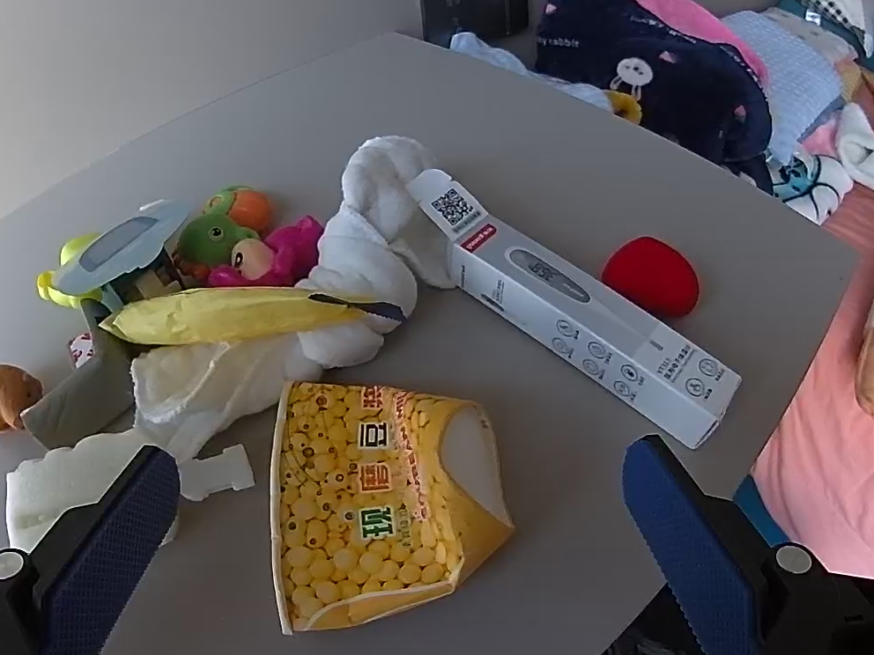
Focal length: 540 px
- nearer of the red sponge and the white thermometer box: white thermometer box
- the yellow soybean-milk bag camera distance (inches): 7
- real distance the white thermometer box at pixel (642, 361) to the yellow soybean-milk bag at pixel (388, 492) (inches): 4
